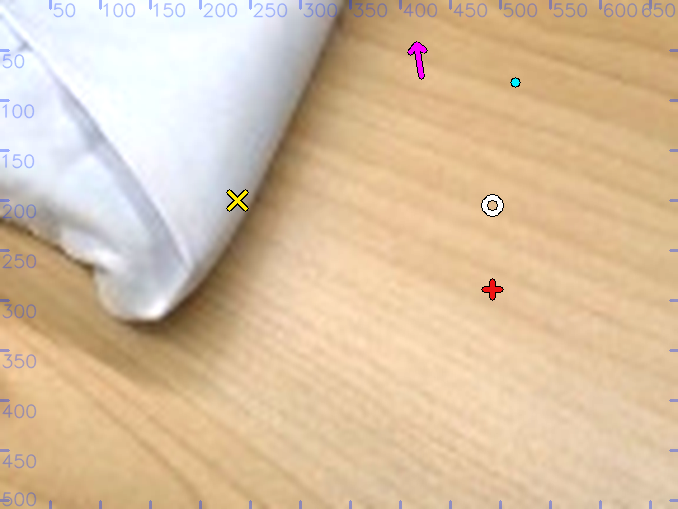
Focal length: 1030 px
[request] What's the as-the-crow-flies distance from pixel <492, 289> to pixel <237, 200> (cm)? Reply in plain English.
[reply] Best guess: 4.5 centimetres.
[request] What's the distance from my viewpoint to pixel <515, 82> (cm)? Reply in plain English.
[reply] It's 20.1 centimetres away.
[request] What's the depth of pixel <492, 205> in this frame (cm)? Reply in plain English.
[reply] 18.4 centimetres from the camera.
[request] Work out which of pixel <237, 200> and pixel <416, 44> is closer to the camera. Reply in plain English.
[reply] I'd say pixel <237, 200>.
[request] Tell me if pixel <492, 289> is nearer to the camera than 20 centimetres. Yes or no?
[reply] Yes
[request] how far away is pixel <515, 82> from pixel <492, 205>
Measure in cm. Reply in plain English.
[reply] ~3.0 centimetres
